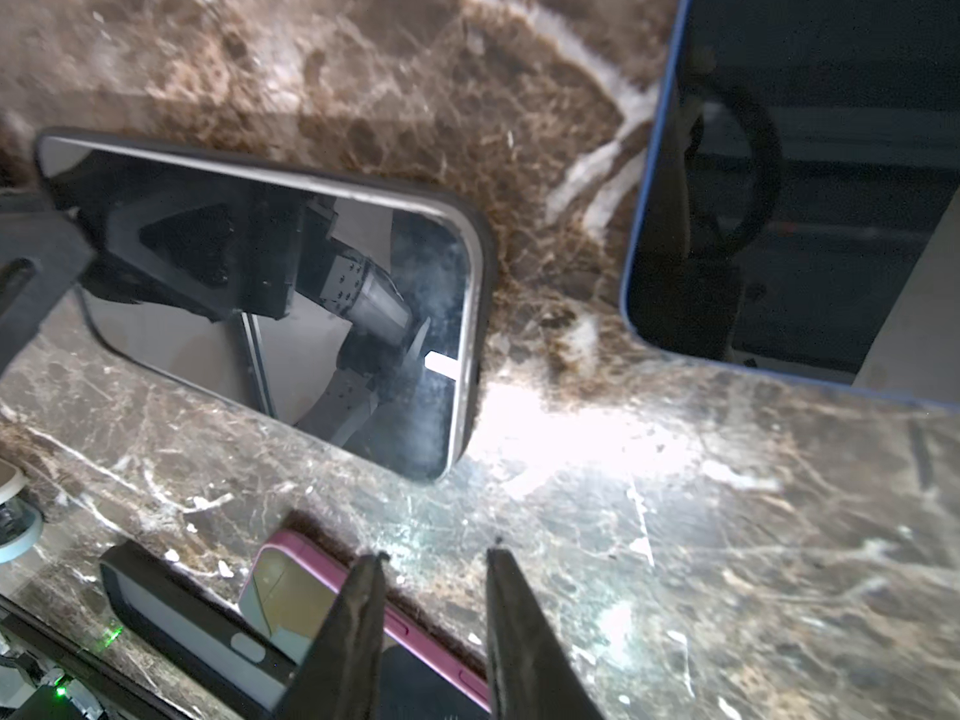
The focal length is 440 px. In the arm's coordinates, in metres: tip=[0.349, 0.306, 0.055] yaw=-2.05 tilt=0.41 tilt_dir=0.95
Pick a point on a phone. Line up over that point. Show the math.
Phone: pixel (298, 291)
Where the gripper would land: (484, 456)
Gap right in the image ≈ -0.050 m
Gap up in the image ≈ 0.045 m
Image right, in the arm's axes = (cos(yaw), sin(yaw)) = (cos(-2.05), sin(-2.05)) = (-0.461, -0.887)
Image up, in the arm's axes = (-sin(yaw), cos(yaw)) = (0.887, -0.461)
Move = gap right × image right + gap up × image up = -0.050 × (-0.461, -0.887) + 0.045 × (0.887, -0.461) = (0.063, 0.024) m
Goal = tip + move = (0.349, 0.306) + (0.063, 0.024) = (0.412, 0.330) m
Length of the move = √(0.063² + 0.024²) = 0.067 m
Lined up to begin with (within 0.02 m)? 0.067 ≥ 0.02, so no
